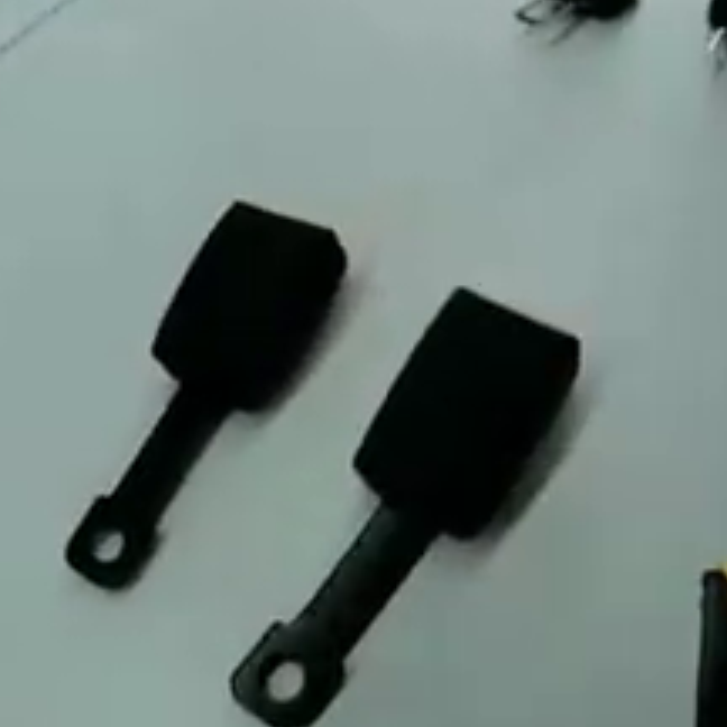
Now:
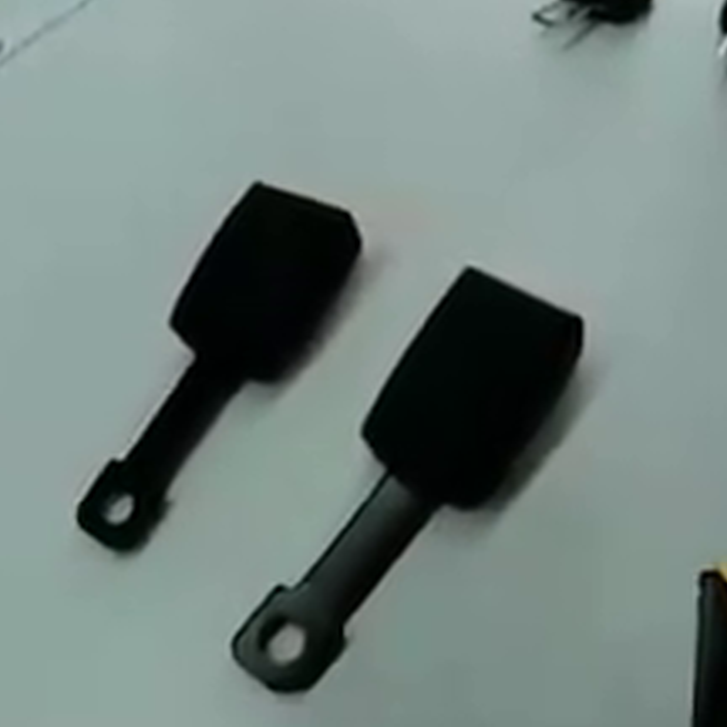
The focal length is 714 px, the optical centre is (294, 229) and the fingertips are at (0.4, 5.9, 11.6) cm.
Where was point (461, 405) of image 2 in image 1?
[455, 432]
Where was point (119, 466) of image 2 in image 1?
[107, 501]
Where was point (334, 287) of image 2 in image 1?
[321, 310]
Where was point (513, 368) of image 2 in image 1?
[507, 392]
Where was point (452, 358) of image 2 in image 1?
[445, 384]
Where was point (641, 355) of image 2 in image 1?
[636, 359]
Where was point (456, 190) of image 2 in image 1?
[441, 200]
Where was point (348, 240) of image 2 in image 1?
[333, 259]
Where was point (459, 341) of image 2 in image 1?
[451, 367]
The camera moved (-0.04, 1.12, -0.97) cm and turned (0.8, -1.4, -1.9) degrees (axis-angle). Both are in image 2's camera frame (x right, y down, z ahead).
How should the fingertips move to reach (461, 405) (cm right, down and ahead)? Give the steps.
Same point in image 1: (455, 432)
Lens distortion: small
With the camera's turn undone = (455, 432) rotated by (-0.8, 1.4, 1.9) degrees = (467, 450)
Parallax in y = 450 - 405 = 45 px
Pixels from centre = 450 - 229 = 221 px
Depth = (focal length * move down - pixels from centre * move ahead) / parallax = (714 * 1.12 - 221 * (-0.97)) / 45 = (799.68 - (-214.37)) / 45 = 1014.05 / 45 = 22.5 cm
Right of the camera ~ 5.4 cm
Down from the camera ~ 5.8 cm
Offset = (right, down, depth) - fingertips = (5.4, 5.8, 22.5) - (0.4, 5.9, 11.6) = (5.0, -0.1, 10.9) cm
Between the fingers? no
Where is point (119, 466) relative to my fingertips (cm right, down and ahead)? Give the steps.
Same point in image 1: (107, 501)
Lens distortion: too large to triangulate
Depth by eye ~ 25.5 cm
Right of the camera ~ -6.7 cm
Down from the camera ~ 9.0 cm
Offset = (right, down, depth) - fingertips = (-6.7, 9.0, 25.5) - (0.4, 5.9, 11.6) = (-7.1, 3.1, 13.9) cm
Between the fingers? no
